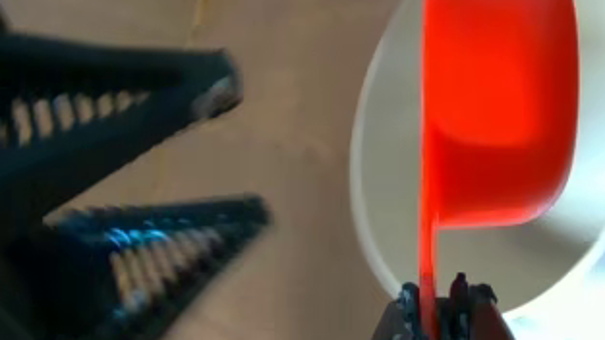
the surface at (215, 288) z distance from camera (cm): 69.4
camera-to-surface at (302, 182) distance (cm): 57.3
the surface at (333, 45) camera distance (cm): 57.6
